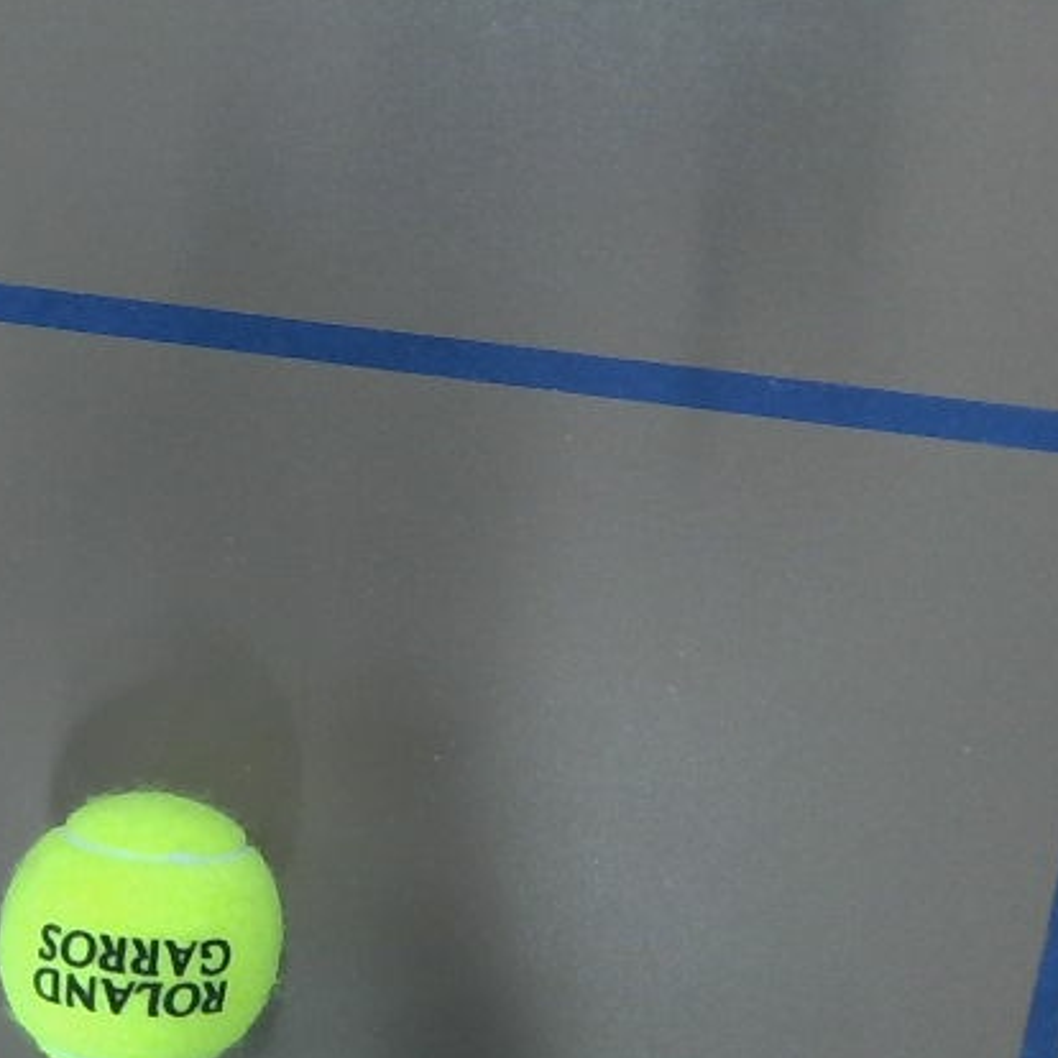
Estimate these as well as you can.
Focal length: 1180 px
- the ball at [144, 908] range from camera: 27 centimetres
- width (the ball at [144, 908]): 7 centimetres
